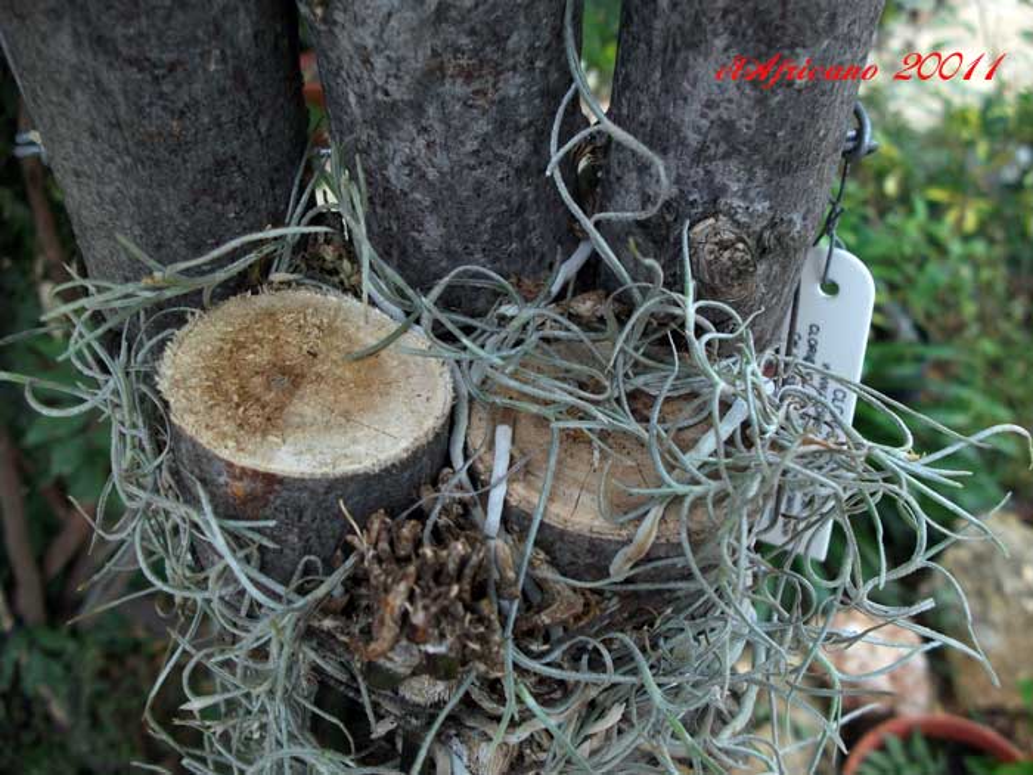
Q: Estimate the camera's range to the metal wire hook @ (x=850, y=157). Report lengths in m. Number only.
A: 0.390
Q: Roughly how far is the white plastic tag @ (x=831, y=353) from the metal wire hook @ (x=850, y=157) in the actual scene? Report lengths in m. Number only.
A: 0.053
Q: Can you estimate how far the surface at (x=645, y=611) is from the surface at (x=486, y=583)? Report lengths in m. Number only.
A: 0.045
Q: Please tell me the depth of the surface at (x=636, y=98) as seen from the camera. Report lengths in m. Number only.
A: 0.344
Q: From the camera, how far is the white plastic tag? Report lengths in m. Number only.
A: 0.407
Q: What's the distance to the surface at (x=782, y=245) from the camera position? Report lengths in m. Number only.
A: 0.358
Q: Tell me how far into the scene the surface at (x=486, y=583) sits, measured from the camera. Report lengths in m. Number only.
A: 0.353
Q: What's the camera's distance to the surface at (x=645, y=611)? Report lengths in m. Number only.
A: 0.373
